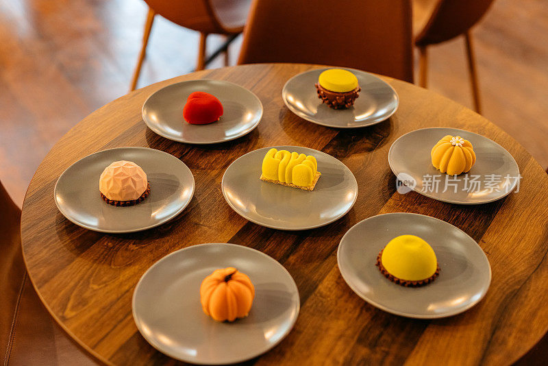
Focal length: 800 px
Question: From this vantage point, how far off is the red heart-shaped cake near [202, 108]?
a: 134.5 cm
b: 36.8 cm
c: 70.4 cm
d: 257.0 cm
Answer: a

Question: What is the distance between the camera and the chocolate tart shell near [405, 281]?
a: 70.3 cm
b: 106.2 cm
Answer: b

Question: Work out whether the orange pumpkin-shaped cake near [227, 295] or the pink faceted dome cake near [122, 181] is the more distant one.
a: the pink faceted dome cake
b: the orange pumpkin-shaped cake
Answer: a

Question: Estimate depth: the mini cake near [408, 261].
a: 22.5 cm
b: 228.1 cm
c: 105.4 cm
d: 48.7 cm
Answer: c

